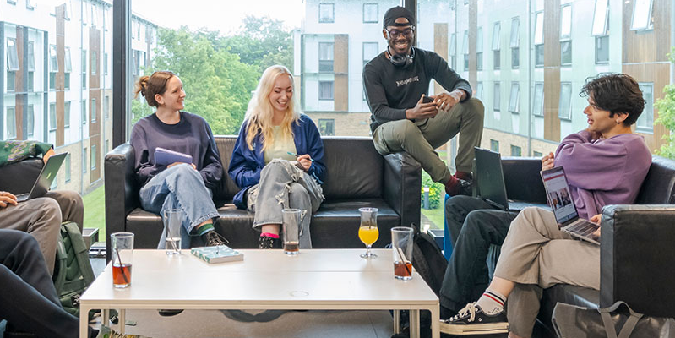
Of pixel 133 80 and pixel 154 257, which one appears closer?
pixel 154 257

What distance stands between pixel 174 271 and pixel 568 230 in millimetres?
1479

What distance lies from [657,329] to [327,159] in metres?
2.52

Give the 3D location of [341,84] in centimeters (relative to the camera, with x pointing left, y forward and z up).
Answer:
(-3, 532, 57)

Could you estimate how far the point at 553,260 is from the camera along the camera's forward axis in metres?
2.99

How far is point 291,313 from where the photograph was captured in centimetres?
388

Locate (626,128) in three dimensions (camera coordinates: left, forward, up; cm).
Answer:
(-118, 335, 17)

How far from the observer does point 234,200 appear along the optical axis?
418 centimetres

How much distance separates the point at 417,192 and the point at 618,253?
5.52 feet

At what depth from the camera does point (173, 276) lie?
284 cm

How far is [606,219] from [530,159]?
1.90m

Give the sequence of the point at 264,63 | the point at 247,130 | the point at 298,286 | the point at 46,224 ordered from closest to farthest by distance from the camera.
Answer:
1. the point at 298,286
2. the point at 46,224
3. the point at 247,130
4. the point at 264,63

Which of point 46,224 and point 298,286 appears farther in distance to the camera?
point 46,224

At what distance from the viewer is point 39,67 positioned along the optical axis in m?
5.07

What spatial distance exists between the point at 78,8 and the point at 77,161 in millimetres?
1010

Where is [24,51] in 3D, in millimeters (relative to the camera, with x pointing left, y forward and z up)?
(2022, 5019, 759)

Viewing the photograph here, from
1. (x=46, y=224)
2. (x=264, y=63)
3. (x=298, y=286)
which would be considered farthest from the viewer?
(x=264, y=63)

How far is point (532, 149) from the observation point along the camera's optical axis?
5329 mm

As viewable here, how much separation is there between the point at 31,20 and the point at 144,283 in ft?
9.63

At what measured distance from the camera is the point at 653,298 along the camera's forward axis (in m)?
2.50

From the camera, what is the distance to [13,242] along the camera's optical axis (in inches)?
121

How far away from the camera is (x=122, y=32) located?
16.2ft

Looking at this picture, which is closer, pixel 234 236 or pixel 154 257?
pixel 154 257
